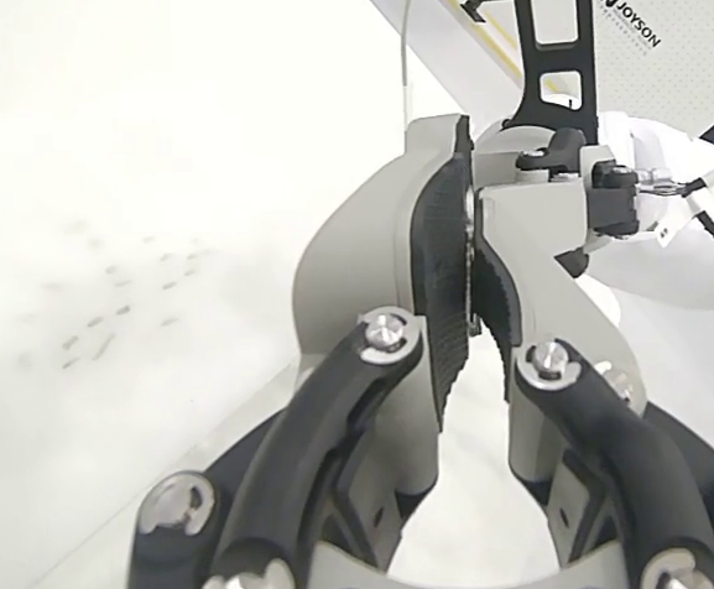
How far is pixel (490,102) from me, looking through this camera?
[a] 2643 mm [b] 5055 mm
a
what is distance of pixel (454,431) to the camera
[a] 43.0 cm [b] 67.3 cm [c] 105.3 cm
a
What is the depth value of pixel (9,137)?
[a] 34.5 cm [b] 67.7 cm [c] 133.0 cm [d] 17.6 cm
a
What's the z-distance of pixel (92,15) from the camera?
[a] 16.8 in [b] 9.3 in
a
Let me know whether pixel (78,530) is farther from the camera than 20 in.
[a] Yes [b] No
b
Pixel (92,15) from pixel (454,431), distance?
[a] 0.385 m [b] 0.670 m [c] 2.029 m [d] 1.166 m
a
